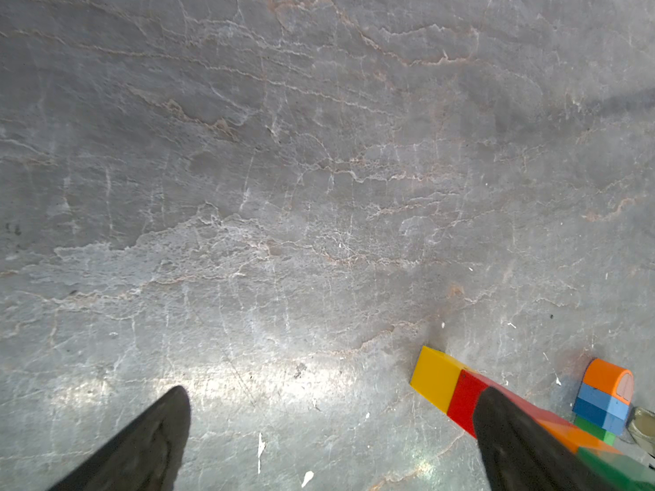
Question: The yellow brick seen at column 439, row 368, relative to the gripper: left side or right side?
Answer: right

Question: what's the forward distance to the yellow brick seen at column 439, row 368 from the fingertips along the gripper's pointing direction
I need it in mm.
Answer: 93

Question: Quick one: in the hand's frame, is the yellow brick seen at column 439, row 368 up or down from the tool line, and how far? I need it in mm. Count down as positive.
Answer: 101

